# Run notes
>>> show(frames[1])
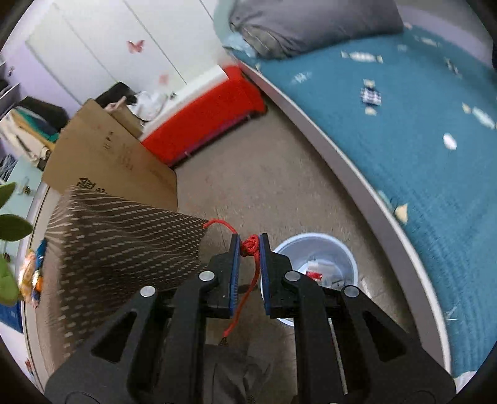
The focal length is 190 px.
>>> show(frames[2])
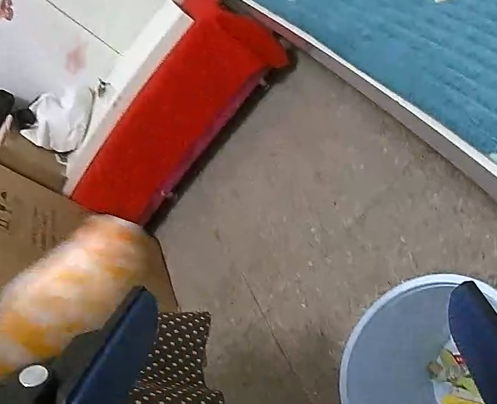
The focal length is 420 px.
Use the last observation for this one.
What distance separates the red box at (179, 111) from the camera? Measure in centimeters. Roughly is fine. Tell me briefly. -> Somewhere near 124 cm.
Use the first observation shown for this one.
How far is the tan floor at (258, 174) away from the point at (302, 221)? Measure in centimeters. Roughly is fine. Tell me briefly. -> roughly 36 cm
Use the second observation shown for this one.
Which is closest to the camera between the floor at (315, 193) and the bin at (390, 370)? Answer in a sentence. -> That would be the bin.
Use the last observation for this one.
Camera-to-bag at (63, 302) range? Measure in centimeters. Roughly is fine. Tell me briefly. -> Depth: 18 cm.
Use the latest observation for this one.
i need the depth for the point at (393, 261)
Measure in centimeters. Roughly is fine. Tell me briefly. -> 80 cm, roughly.
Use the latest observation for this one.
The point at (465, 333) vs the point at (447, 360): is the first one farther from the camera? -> no
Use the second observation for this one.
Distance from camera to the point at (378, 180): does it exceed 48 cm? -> yes
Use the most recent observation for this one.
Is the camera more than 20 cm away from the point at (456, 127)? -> yes
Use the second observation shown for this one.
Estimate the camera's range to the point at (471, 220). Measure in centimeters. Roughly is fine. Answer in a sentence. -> The depth is 70 cm.
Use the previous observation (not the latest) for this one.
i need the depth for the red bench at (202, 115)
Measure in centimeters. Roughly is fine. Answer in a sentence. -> The depth is 104 cm.
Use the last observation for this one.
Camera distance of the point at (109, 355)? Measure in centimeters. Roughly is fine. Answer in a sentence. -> Its depth is about 9 cm.
